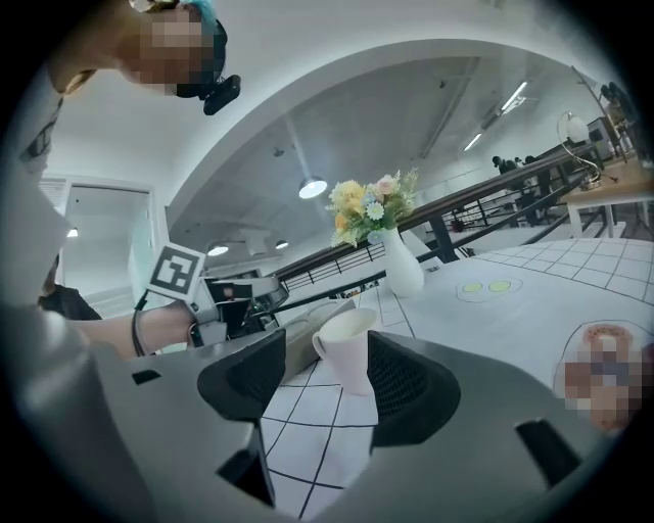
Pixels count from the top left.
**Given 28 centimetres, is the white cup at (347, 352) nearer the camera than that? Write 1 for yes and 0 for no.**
1

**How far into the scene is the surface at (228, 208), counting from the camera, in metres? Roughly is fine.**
3.43 metres

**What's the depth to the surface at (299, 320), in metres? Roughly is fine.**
0.35 metres

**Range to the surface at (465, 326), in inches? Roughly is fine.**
7 inches

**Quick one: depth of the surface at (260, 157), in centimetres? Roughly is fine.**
253 centimetres

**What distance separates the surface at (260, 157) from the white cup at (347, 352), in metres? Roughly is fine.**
3.40 metres

